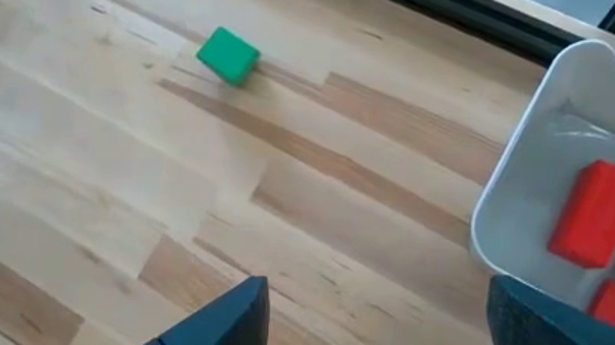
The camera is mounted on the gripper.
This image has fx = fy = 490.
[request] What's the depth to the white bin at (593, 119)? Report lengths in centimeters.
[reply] 33.0 centimeters
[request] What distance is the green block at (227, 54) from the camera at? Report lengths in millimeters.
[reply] 358 millimeters
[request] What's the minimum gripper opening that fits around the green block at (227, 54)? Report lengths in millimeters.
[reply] 41 millimeters
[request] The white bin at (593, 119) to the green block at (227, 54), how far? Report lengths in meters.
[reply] 0.263 meters
